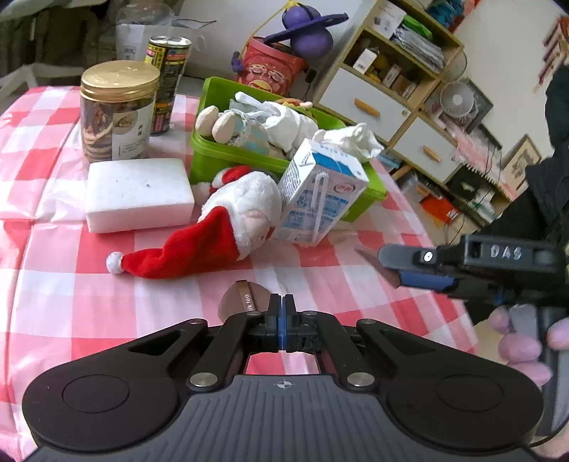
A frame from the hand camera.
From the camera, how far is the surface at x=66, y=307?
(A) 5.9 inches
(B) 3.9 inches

(A) 5.9 inches

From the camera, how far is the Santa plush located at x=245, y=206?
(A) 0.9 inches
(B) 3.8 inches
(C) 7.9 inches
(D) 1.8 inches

(C) 7.9 inches

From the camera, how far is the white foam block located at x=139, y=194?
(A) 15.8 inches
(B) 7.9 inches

(B) 7.9 inches

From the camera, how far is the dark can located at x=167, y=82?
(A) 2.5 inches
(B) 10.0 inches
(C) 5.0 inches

(B) 10.0 inches

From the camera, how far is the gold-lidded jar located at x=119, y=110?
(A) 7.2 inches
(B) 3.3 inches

(A) 7.2 inches

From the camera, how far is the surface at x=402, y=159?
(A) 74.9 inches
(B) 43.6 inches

(B) 43.6 inches

